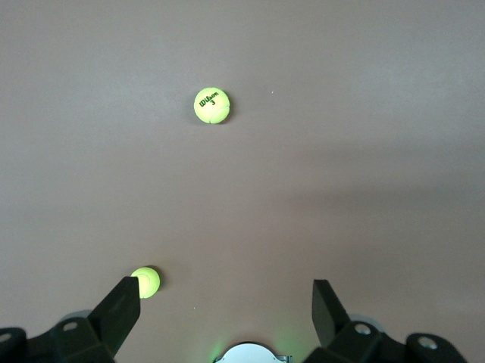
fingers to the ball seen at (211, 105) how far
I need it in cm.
Approximately 43.7 cm.
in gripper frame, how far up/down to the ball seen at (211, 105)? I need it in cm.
17.5 cm up.
